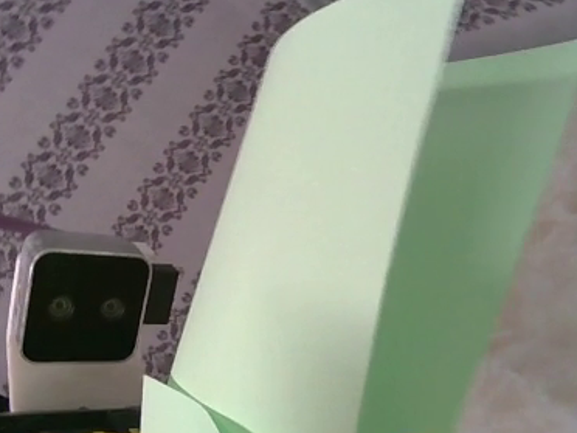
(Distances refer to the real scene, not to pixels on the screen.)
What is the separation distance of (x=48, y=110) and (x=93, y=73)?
0.226 ft

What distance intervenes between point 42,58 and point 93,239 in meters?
0.553

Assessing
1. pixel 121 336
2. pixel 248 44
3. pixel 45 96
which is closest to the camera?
pixel 121 336

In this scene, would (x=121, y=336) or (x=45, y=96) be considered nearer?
(x=121, y=336)

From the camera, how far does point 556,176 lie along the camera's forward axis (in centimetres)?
58.9

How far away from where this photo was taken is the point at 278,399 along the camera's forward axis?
0.119 meters

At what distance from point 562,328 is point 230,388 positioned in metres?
0.416

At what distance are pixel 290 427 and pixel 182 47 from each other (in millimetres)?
695

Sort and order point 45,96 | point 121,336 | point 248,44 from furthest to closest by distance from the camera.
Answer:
1. point 248,44
2. point 45,96
3. point 121,336

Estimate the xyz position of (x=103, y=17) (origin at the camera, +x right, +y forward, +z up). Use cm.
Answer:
(-21.7, 70.2, 23.3)

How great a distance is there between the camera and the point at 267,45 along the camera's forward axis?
0.803 m

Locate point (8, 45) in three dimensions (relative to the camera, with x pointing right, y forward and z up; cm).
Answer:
(-31.2, 65.6, 19.1)

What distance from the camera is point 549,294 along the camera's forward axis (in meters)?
0.510

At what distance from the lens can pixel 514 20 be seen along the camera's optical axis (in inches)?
28.00

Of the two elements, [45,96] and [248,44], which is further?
[248,44]

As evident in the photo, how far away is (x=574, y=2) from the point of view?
2.133 ft

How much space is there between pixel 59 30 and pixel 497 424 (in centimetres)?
59.7

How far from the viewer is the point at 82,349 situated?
19.6 centimetres

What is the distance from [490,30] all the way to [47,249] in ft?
2.224

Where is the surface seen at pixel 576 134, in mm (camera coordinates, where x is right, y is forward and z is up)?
(270, 605, 77)

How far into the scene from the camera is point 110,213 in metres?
0.725

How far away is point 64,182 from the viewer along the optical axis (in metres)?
0.696
